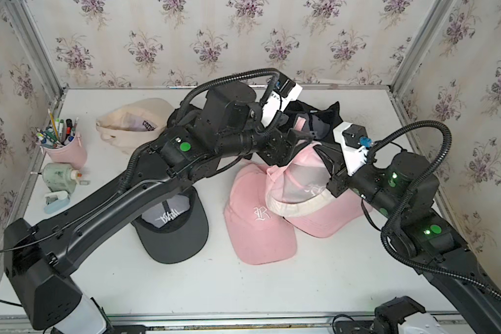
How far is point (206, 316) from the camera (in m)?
0.800
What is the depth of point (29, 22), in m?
1.044
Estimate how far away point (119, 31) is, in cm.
111.9
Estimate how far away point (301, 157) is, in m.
0.744
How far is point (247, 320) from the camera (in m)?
0.788
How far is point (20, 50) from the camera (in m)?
1.081
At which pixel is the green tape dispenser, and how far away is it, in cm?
(59, 177), 92.5 cm
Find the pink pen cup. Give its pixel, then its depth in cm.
(59, 140), 99.0 cm
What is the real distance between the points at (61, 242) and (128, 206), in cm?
8.6
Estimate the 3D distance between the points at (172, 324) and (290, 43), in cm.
86.9
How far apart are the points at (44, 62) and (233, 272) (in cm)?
86.6
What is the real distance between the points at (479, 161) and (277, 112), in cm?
63.2
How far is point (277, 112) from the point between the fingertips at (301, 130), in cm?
5.6
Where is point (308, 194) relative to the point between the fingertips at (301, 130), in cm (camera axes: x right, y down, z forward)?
4.8, 14.6, 13.6
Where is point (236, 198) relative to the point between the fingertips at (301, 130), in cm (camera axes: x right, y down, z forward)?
-10.9, 17.7, 24.2
